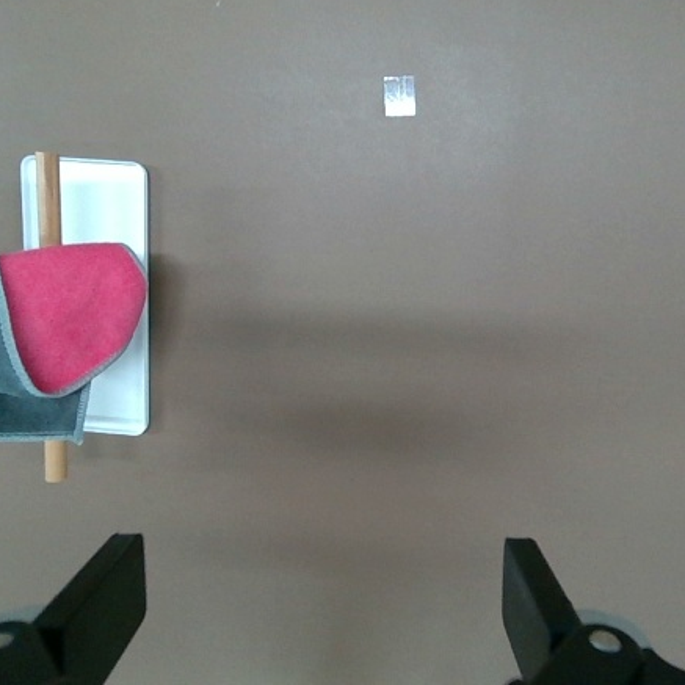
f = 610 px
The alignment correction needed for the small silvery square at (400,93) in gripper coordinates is 38mm right and 213mm up.
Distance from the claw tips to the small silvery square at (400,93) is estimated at 411mm.
